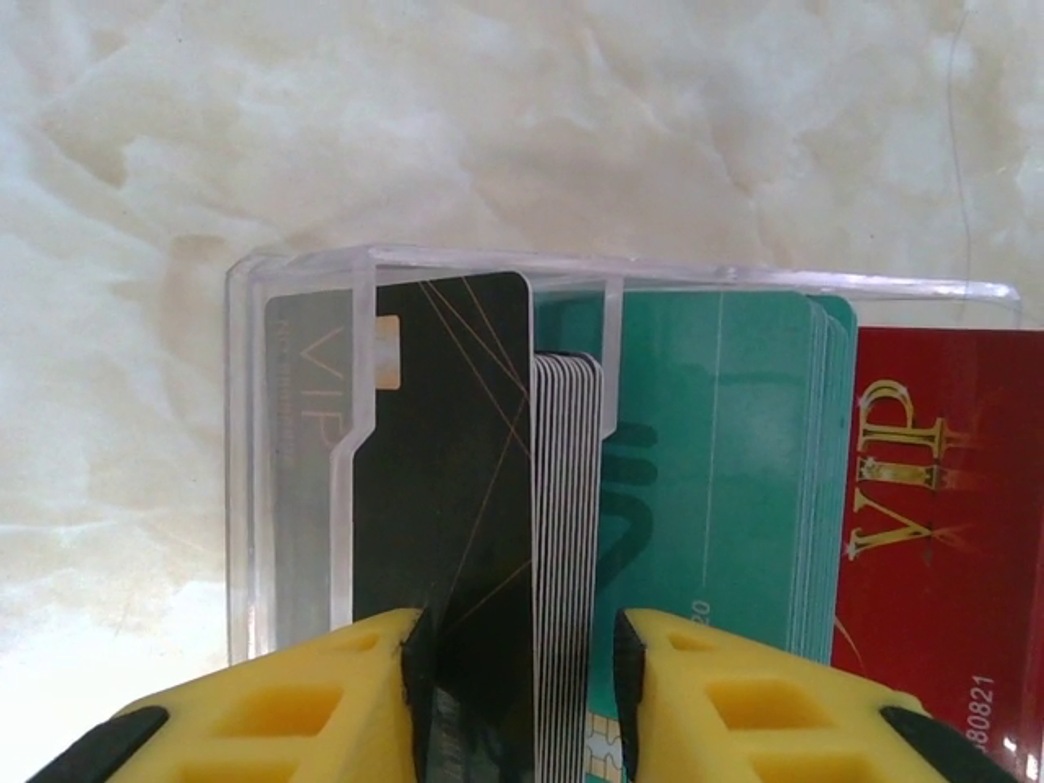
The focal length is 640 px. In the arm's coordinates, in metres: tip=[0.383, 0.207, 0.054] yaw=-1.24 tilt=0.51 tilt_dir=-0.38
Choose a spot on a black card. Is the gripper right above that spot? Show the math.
Black card: at (449, 491)
Where the gripper would land: (526, 640)
Offset right in the picture: about -0.011 m
Offset up in the picture: about 0.023 m
Picture right, in the arm's axes = (cos(yaw), sin(yaw)) = (cos(-1.24), sin(-1.24)) = (0.325, -0.946)
Picture up, in the arm's axes = (-sin(yaw), cos(yaw)) = (0.946, 0.325)
Move = offset right * picture right + offset up * picture up = -0.011 * (0.325, -0.946) + 0.023 * (0.946, 0.325) = (0.018, 0.018) m
New position = tip + move = (0.383, 0.207) + (0.018, 0.018) = (0.401, 0.225) m
Length of the move = sqrt(0.018^2 + 0.018^2) = 0.025 m
Lined up (within 0.02 m)? 0.025 >= 0.02, so no
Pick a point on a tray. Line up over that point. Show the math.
Tray: at (685, 274)
Where the gripper would land: (526, 640)
Offset right in the picture: about 0.057 m
Offset up in the picture: about 0.060 m
Picture right, in the arm's axes = (cos(yaw), sin(yaw)) = (cos(-1.24), sin(-1.24)) = (0.325, -0.946)
Picture up, in the arm's axes = (-sin(yaw), cos(yaw)) = (0.946, 0.325)
Move = offset right * picture right + offset up * picture up = 0.057 * (0.325, -0.946) + 0.060 * (0.946, 0.325) = (0.075, -0.034) m
New position = tip + move = (0.383, 0.207) + (0.075, -0.034) = (0.458, 0.173) m
Length of the move = sqrt(0.075^2 + (-0.034)^2) = 0.082 m
Lined up already (within 0.02 m)? 0.082 >= 0.02, so no
